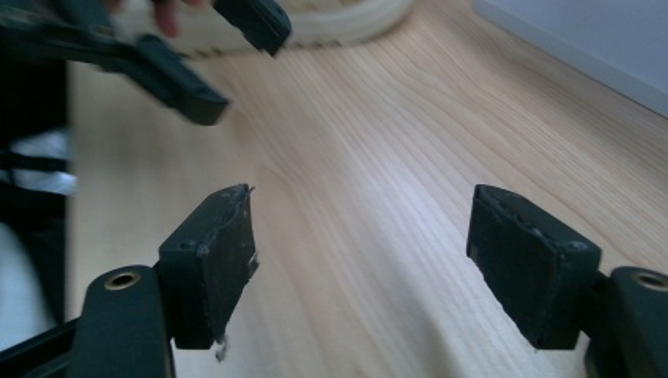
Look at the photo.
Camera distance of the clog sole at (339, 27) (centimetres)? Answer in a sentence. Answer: The camera sees the clog sole at (339, 27) at a depth of 28.0cm.
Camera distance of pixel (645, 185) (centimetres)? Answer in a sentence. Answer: The camera sees pixel (645, 185) at a depth of 16.5cm.
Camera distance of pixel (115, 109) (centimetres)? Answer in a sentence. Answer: The camera sees pixel (115, 109) at a depth of 27.7cm.
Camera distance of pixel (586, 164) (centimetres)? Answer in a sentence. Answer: The camera sees pixel (586, 164) at a depth of 17.6cm.
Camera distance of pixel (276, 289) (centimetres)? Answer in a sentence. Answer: The camera sees pixel (276, 289) at a depth of 17.1cm.
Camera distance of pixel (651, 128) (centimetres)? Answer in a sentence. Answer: The camera sees pixel (651, 128) at a depth of 18.1cm.
